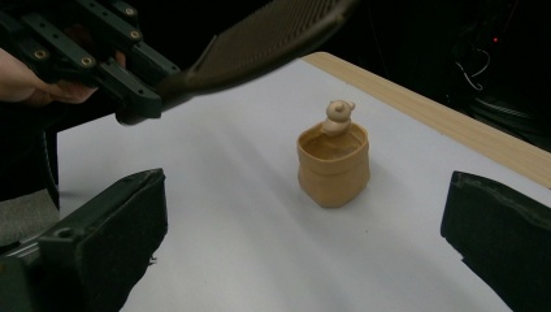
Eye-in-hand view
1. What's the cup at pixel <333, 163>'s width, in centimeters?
Maybe 7.4 centimeters.
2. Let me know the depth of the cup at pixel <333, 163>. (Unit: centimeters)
Around 27.8 centimeters.
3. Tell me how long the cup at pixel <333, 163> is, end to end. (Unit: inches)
Best guess, 4.6 inches.
